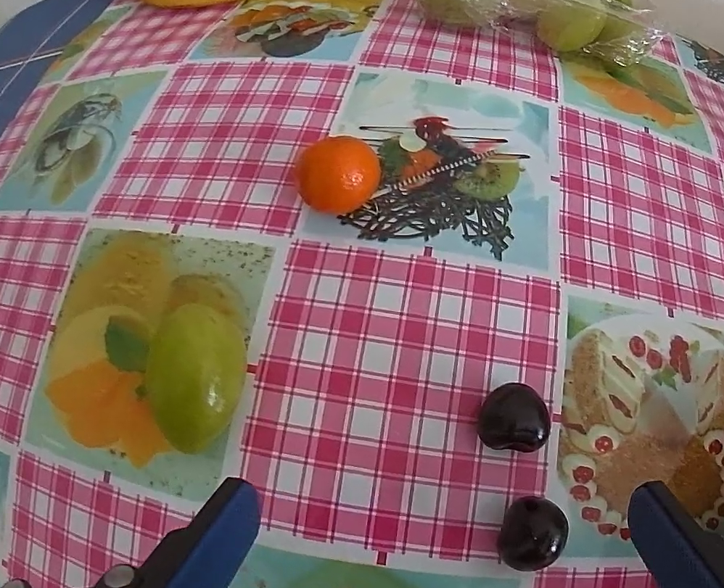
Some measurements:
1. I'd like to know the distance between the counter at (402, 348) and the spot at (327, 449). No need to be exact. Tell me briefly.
About 5 centimeters, straight-line.
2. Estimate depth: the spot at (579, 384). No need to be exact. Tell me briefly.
Close to 17 centimeters.
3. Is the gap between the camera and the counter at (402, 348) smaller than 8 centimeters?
no
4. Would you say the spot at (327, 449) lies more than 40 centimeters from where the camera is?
no
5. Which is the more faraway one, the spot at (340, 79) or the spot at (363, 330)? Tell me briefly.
The spot at (340, 79), I'd say.
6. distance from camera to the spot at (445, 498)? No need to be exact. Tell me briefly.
15 centimeters, roughly.
